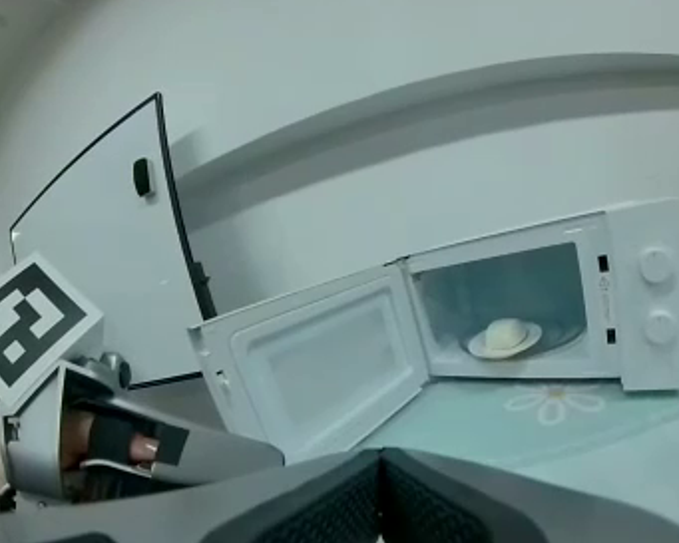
### Let me know the depth of the spot at pixel (257, 156).
1018mm

### How far from the spot at pixel (140, 428) is the spot at pixel (253, 215)?
1028mm

### Camera distance of the spot at pixel (568, 86)?
739mm

### how far away is the spot at pixel (612, 424) from the camera in this shot
256mm

### Estimate the distance between the camera and the spot at pixel (140, 428).
122mm

### Camera-wise, the spot at pixel (212, 209) or the spot at pixel (241, 351), which is closer?
the spot at pixel (241, 351)

### quick q: the spot at pixel (253, 215) under 800mm from the cam? Reply YES or NO.
NO

